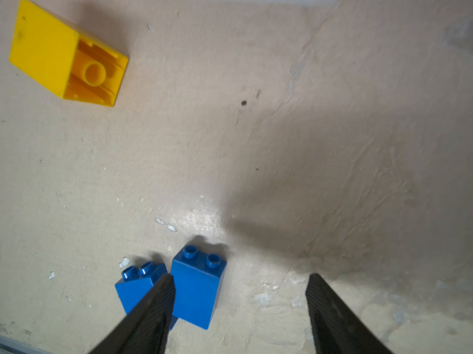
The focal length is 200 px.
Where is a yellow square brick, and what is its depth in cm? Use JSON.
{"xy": [52, 52], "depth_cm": 10.0}
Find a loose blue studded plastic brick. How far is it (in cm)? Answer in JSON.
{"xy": [199, 288], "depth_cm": 12.4}
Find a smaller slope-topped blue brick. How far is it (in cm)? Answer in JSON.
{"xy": [134, 288], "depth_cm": 13.6}
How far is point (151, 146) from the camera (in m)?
0.132
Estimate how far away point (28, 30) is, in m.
0.102
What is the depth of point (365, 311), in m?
0.120
